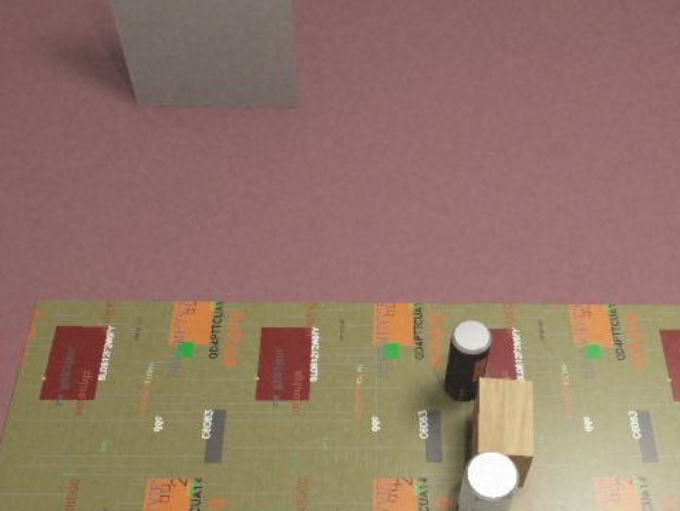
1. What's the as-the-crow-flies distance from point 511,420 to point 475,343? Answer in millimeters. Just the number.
108
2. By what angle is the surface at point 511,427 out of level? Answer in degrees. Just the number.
0
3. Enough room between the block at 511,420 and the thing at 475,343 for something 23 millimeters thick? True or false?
False.
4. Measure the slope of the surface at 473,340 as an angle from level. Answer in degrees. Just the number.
0
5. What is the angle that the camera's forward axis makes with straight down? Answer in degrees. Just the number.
39
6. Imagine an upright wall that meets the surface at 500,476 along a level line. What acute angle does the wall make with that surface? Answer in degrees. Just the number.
90
